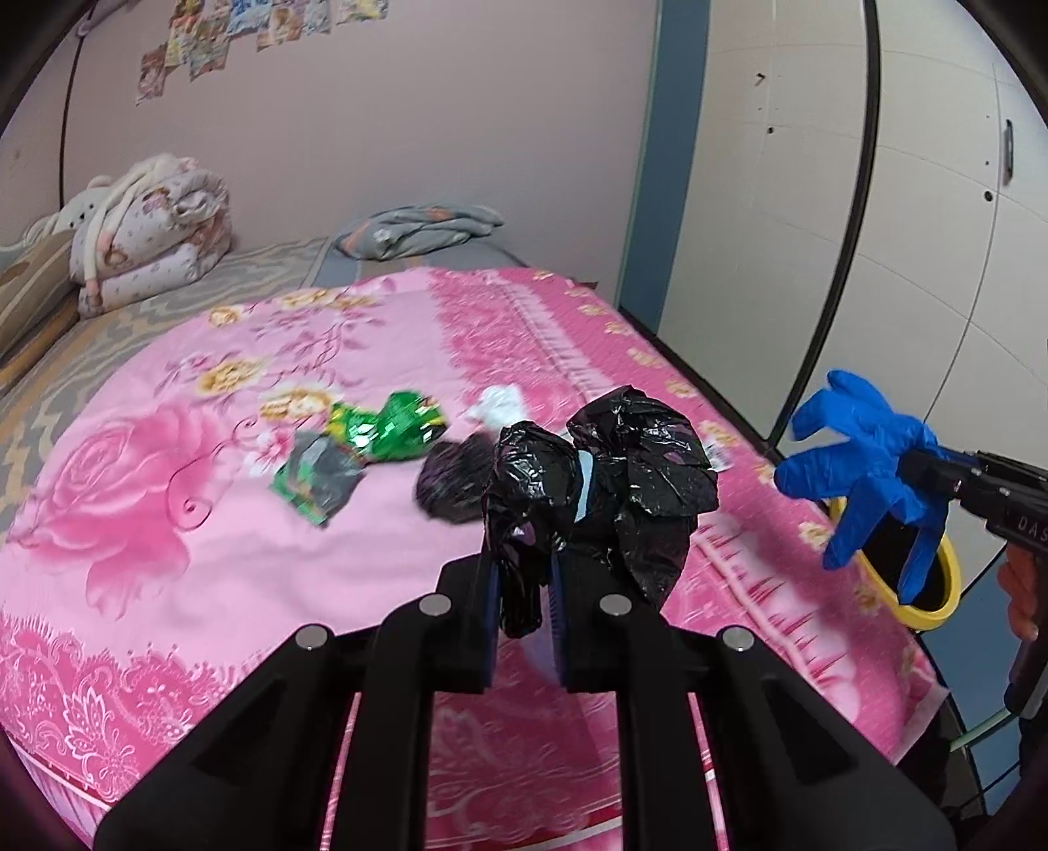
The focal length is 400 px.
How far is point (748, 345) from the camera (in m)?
1.133
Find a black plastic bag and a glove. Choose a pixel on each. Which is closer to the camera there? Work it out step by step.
Black plastic bag: pixel (452, 480), depth ≈ 27.1 cm
Glove: pixel (860, 468), depth ≈ 15.4 cm
Comparison: 15.4 < 27.1
Closer: glove
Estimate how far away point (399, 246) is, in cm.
103.7
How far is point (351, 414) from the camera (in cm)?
32.5
